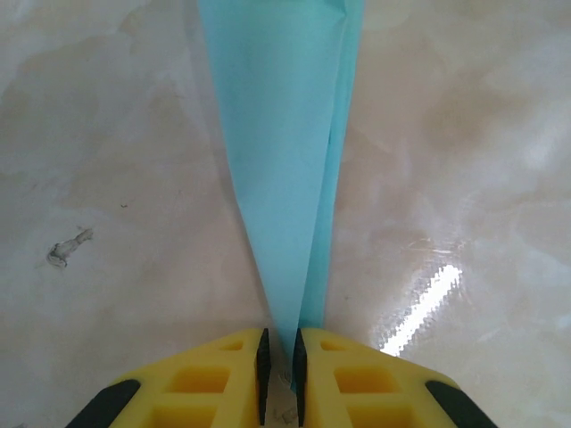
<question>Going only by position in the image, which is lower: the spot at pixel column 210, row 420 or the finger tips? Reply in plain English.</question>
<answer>The spot at pixel column 210, row 420 is lower in the image.</answer>
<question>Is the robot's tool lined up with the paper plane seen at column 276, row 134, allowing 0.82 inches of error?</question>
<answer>no</answer>
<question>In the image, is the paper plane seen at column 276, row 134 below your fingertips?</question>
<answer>No.</answer>
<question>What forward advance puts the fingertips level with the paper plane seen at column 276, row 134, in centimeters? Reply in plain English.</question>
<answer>The along-axis distance from the fingertips to the paper plane seen at column 276, row 134 works out to 2.8 centimeters.</answer>
